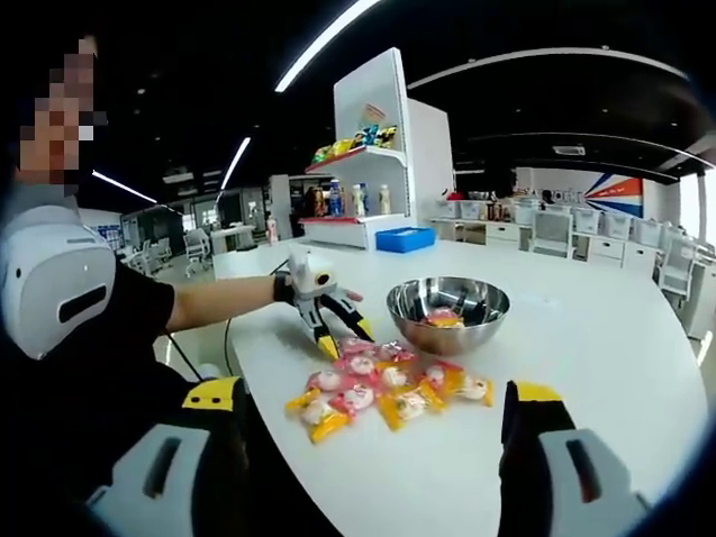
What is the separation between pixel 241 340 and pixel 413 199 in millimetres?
1201

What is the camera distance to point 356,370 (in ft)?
1.033

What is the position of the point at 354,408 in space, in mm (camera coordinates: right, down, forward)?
(-6, 166, 246)

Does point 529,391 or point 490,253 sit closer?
point 529,391

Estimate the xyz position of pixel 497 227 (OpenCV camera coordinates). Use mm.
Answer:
(1461, -436, 2159)

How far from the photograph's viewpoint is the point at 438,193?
317.9cm

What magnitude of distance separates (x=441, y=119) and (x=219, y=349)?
421.8 centimetres

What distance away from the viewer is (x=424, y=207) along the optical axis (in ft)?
9.906

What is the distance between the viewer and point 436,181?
312.1cm

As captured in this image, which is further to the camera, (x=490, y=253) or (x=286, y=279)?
(x=490, y=253)

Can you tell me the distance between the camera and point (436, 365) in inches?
12.07

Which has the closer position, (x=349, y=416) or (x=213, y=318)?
(x=349, y=416)

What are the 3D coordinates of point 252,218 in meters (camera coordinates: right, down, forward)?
(-3.244, -1.527, 6.643)

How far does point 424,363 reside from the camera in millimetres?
320

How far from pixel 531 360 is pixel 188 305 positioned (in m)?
0.620

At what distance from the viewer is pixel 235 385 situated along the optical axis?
0.088 m

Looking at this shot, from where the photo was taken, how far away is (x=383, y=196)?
1.321 metres

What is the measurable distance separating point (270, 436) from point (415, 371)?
213 millimetres

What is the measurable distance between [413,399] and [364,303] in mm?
344

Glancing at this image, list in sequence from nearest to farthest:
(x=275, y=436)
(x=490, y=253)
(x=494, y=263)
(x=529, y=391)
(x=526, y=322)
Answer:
1. (x=529, y=391)
2. (x=275, y=436)
3. (x=526, y=322)
4. (x=494, y=263)
5. (x=490, y=253)

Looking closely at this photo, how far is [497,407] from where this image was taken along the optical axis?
0.718 feet

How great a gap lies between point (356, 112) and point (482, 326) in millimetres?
1697

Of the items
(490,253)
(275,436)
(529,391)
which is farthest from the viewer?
(490,253)
